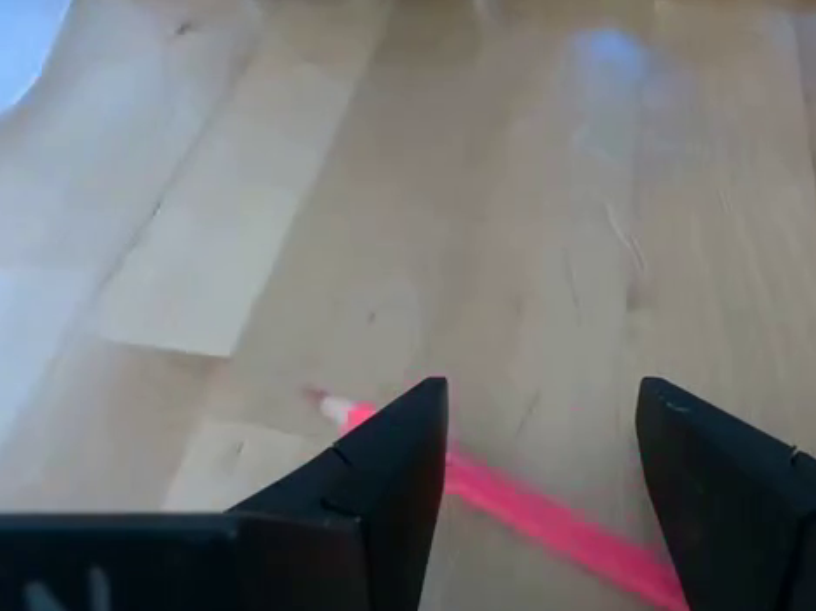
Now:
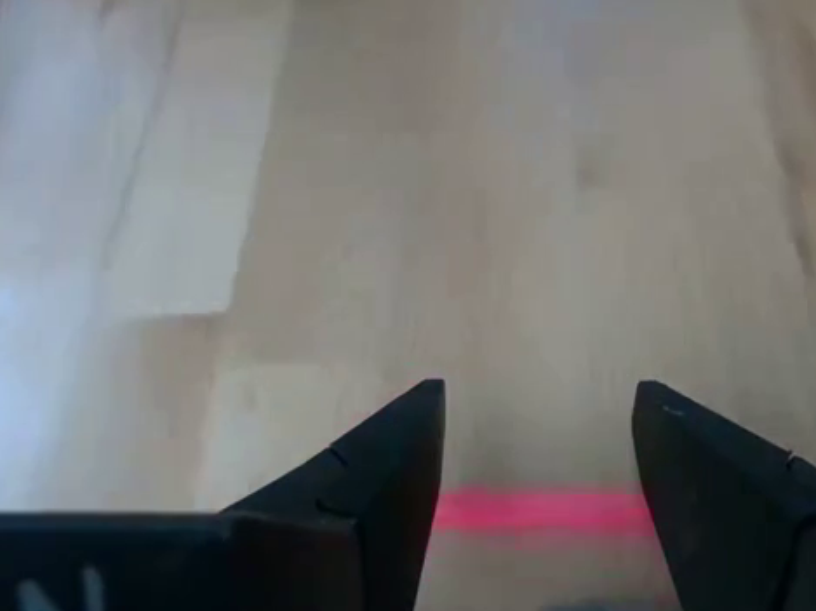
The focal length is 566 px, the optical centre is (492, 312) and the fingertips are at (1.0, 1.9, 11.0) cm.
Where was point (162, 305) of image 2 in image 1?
[159, 339]
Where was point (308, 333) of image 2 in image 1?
[311, 387]
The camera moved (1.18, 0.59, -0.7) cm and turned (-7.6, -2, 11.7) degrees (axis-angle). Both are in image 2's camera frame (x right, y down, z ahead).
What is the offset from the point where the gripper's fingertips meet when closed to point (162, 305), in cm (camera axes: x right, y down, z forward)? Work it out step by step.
Same point in image 1: (159, 339)
Lens distortion: small
Without the rotation = (159, 339) rotated by (7.6, 2, -11.7) degrees = (191, 328)
Parallax in x = 191 - 162 = 29 px
Pixels from centre = 191 - 492 = -301 px
Depth = (focal length × move right - pixels from centre × move ahead) / parallax = (566 × 1.18 - (-301) × (-0.7)) / 29 = (667.88 - 210.7) / 29 = 457.18 / 29 = 15.8 cm
Right of the camera = (x - centre x) × depth / focal length = (162 - 492) × 15.8 / 566 = -9.2 cm
Down from the camera = (y - centre y) × depth / focal length = (305 - 312) × 15.8 / 566 = -0.2 cm
Offset = (right, down, depth) - fingertips = (-9.2, -0.2, 15.8) - (1.0, 1.9, 11.0) = (-10.2, -2.1, 4.8) cm
Between the fingers? no
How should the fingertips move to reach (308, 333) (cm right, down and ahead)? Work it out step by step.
Same point in image 1: (311, 387)
Lens distortion: small
Without the rotation = (311, 387) rotated by (7.6, 2, -11.7) degrees = (345, 344)
Parallax in x = 345 - 308 = 37 px
Pixels from centre = 345 - 492 = -147 px
Depth = (focal length × move right - pixels from centre × move ahead) / parallax = (566 × 1.18 - (-147) × (-0.7)) / 37 = (667.88 - 102.9) / 37 = 564.98 / 37 = 15.3 cm
Right of the camera = (x - centre x) × depth / focal length = (308 - 492) × 15.3 / 566 = -5.0 cm
Down from the camera = (y - centre y) × depth / focal length = (333 - 312) × 15.3 / 566 = 0.6 cm
Offset = (right, down, depth) - fingertips = (-5.0, 0.6, 15.3) - (1.0, 1.9, 11.0) = (-6.0, -1.3, 4.3) cm
Between the fingers? no
